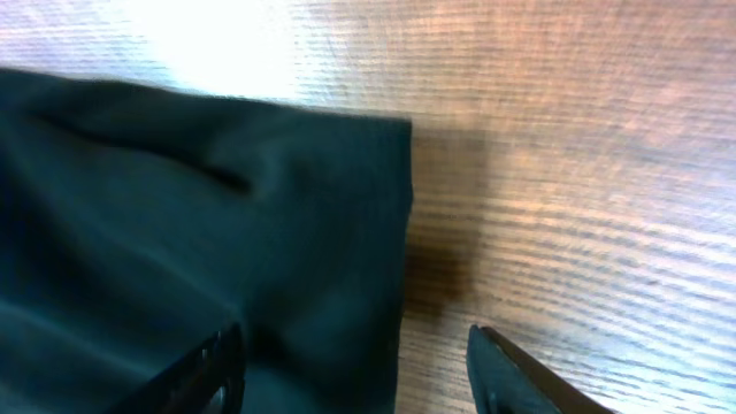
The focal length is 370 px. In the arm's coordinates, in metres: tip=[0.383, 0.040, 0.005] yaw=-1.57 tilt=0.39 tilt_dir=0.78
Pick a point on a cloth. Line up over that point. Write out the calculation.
Cloth: pixel (202, 212)
Going straight down, the gripper lands at: (375, 322)
Offset right in the picture ≈ -0.054 m
Offset up in the picture ≈ 0.029 m
Picture right, in the arm's axes = (cos(yaw), sin(yaw)) = (cos(-1.57), sin(-1.57)) = (0.001, -1.000)
Picture up, in the arm's axes = (-sin(yaw), cos(yaw)) = (1.000, 0.001)
Move = offset right · picture right + offset up · picture up = -0.054 · (0.001, -1.000) + 0.029 · (1.000, 0.001) = (0.029, 0.054) m
New position = tip + move = (0.383, 0.040) + (0.029, 0.054) = (0.412, 0.094) m
Length of the move = √(0.029² + 0.054²) = 0.061 m
Lined up before the move (within 0.02 m)? 0.061 ≥ 0.02, so no
